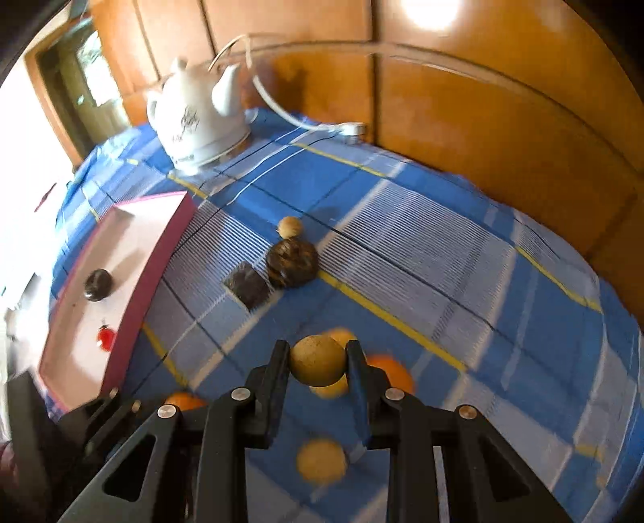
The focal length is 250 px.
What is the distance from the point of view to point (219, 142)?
31.5cm

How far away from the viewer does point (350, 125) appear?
1.028ft

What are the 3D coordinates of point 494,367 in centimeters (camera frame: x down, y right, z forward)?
(7.1, 14.7, 15.6)

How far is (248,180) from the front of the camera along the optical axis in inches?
11.70

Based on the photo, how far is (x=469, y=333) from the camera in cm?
17.4

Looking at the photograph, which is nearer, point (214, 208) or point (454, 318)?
point (454, 318)

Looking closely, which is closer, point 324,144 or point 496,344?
point 496,344

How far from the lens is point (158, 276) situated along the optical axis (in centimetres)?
22.9

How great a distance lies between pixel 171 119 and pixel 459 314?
1.424 feet

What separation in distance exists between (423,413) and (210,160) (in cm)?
40.5

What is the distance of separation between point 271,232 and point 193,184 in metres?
0.183

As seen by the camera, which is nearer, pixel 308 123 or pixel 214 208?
pixel 214 208

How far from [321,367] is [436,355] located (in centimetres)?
11.5

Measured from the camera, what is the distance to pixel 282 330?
19.6 cm

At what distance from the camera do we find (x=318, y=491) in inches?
5.01

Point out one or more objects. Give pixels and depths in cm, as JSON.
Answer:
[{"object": "small tan fruit", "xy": [317, 359], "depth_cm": 10.4}]

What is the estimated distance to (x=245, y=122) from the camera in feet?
1.118

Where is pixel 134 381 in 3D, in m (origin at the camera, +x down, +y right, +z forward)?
(0.095, -0.172, 0.172)
